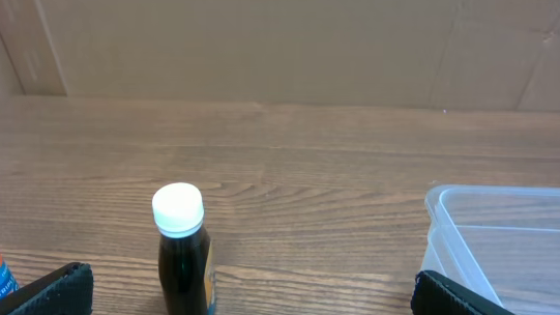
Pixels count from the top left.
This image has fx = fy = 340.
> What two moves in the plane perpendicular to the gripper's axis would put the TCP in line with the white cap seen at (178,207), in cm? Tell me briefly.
Shift 4.2 centimetres left and 3.8 centimetres down.
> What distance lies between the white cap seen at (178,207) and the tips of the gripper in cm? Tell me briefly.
Looks like 11.0 centimetres.
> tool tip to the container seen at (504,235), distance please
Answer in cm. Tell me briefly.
It measures 23.2 centimetres.
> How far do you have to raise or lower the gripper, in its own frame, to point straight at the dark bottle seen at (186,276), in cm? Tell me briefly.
You'd move 8.2 centimetres down.
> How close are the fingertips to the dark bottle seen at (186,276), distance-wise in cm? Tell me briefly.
Roughly 12.5 centimetres.
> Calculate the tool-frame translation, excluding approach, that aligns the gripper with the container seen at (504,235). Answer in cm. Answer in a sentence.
It's 18.1 centimetres right and 7.9 centimetres down in the gripper's frame.
